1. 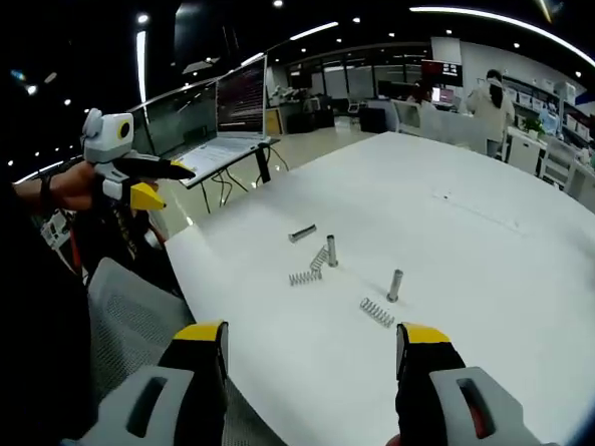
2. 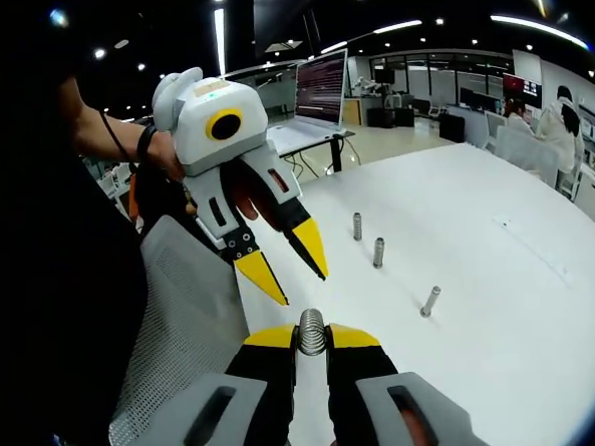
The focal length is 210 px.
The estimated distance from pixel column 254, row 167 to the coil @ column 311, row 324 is 13.3 cm.
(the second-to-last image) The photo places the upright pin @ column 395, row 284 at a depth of 24.6 cm.
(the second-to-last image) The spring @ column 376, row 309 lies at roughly 25.9 cm from the camera.
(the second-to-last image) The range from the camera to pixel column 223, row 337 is 8.9 cm.
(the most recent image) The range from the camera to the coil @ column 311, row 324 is 11.4 cm.
